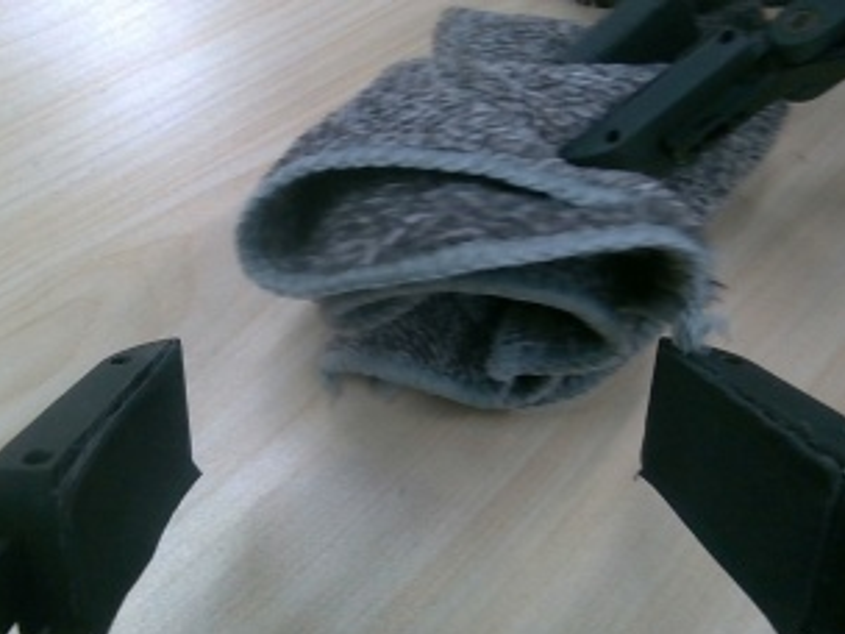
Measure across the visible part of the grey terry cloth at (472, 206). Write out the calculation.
Physical size ≈ 7.6 cm
Edge pixels: (293, 145), (714, 289)
Apparent size = √((714 − 293)² + (289 − 145)²) = 445 px
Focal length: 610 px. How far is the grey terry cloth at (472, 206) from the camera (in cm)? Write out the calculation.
Distance = focal length × physical size / apparent size = 610 × 7.6 / 445 = 10.4 cm
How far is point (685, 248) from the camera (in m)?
0.097
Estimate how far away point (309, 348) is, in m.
0.159
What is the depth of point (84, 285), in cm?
16.5
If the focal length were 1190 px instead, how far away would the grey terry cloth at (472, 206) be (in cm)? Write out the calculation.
Distance = focal length × physical size / apparent size = 1190 × 7.6 / 445 = 20.3 cm
